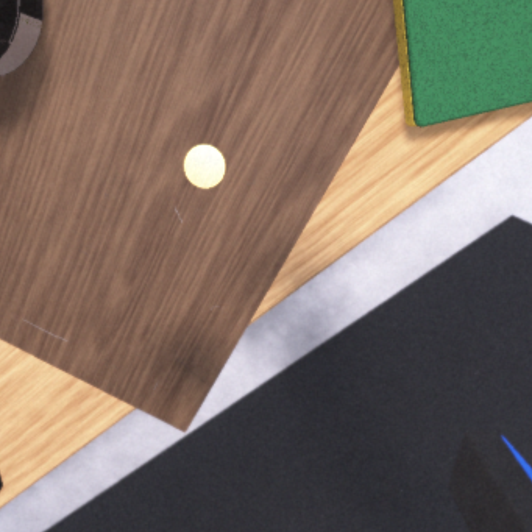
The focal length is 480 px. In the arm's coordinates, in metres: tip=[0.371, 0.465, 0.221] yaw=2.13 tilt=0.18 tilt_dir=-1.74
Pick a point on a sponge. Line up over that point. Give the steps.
Sponge: pixel (487, 22)
Where the gripper would land: (277, 227)
Offset right in the picture ≈ 0.085 m
Offset up in the picture ≈ 0.096 m
Picture right, in the arm's axes = (cos(yaw), sin(yaw)) = (cos(2.13), sin(2.13)) = (-0.531, 0.848)
Picture up, in the arm's axes = (-sin(yaw), cos(yaw)) = (-0.848, -0.531)
Move = offset right × picture right + offset up × picture up = 0.085 × (-0.531, 0.848) + 0.096 × (-0.848, -0.531) = (-0.127, 0.021) m
Target = tip + move = (0.371, 0.465) + (-0.127, 0.021) = (0.244, 0.486) m
Distance to move = √((-0.127)² + 0.021²) = 0.129 m
Lined up before moving (within 0.02 m)? 0.129 ≥ 0.02, so no
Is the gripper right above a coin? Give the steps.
Coin: pixel (205, 166)
Where the gripper would land: (277, 227)
Offset right in the picture ≈ -0.041 m
Offset up in the picture ≈ 0.033 m
Picture right, in the arm's axes = (cos(yaw), sin(yaw)) = (cos(2.13), sin(2.13)) = (-0.531, 0.848)
Picture up, in the arm's axes = (-sin(yaw), cos(yaw)) = (-0.848, -0.531)
Move = offset right × picture right + offset up × picture up = -0.041 × (-0.531, 0.848) + 0.033 × (-0.848, -0.531) = (-0.006, -0.052) m
Target = tip + move = (0.371, 0.465) + (-0.006, -0.052) = (0.365, 0.413) m
Distance to move = √((-0.006)² + (-0.052)²) = 0.052 m
Lined up (within 0.02 m)? 0.052 ≥ 0.02, so no
